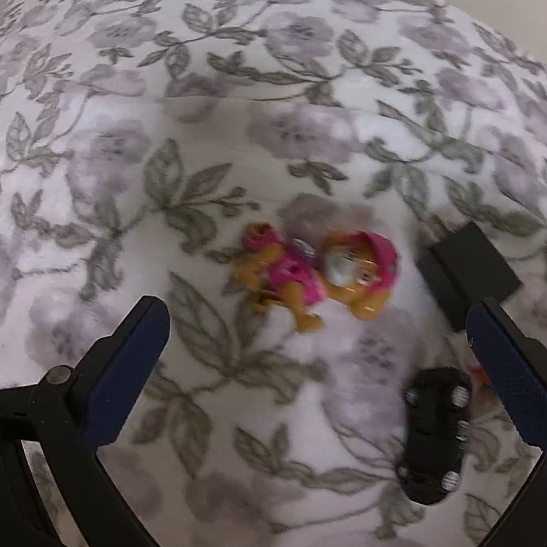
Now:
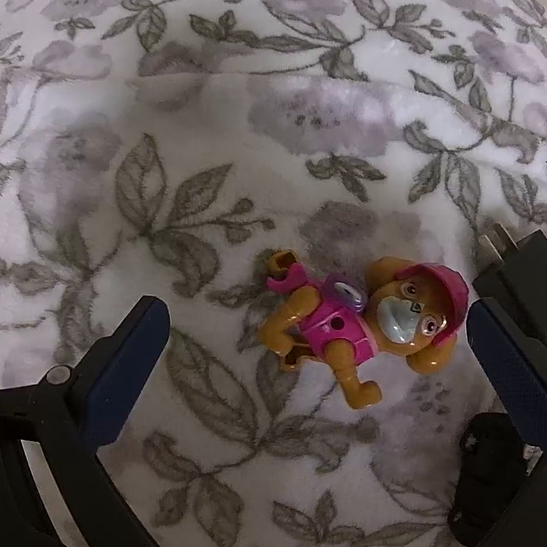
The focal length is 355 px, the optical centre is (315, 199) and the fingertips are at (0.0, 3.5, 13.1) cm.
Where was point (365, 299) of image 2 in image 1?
[317, 254]
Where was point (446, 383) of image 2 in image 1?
[390, 341]
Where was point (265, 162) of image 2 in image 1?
[256, 163]
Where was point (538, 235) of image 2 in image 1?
[471, 226]
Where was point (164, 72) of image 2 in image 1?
[186, 94]
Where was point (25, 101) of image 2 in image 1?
[74, 108]
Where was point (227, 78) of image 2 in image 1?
[233, 101]
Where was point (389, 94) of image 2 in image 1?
[355, 117]
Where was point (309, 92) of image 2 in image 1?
[293, 115]
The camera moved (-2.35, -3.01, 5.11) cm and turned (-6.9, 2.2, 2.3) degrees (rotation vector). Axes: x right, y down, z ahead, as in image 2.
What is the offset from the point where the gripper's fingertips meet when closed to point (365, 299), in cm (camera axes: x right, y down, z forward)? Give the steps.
Match in image 1: (317, 254)
Lens distortion: small
Corrected for the turn = (317, 254) rotated by (6.9, -2.2, -2.3) degrees = (305, 211)
Parallax in y = 211 − 299 = -88 px
Pixels from centre = 211 − 199 = 12 px
Depth = (focal length × move down − pixels from centre × move ahead) / parallax = (355 × (-3.01) − 12 × 5.11) / (-88) = (-1068.55 − 61.32) / (-88) = -1129.87 / (-88) = 12.8 cm
Right of the camera = (x − centre x) × depth / focal length = (365 − 315) × 12.8 / 355 = 1.8 cm
Down from the camera = (y − centre y) × depth / focal length = (299 − 199) × 12.8 / 355 = 3.6 cm
From the fingertips = (right, down, depth) − fingertips = (1.8, 3.6, 12.8) − (0.0, 3.5, 13.1) = (1.8, 0.1, -0.3) cm
If I closed now, would that point be between the fingertips? yes
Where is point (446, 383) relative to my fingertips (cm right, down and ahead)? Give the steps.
Match in image 1: (390, 341)
Lens distortion: too large to triangulate
Depth by eye ≈ 13.8 cm
Right of the camera ≈ 6.0 cm
Down from the camera ≈ 8.4 cm
From the fingertips = (right, down, depth) − fingertips = (6.0, 8.4, 13.8) − (0.0, 3.5, 13.1) = (6.0, 4.9, 0.7) cm
If I closed now, would that point be between the fingertips? no
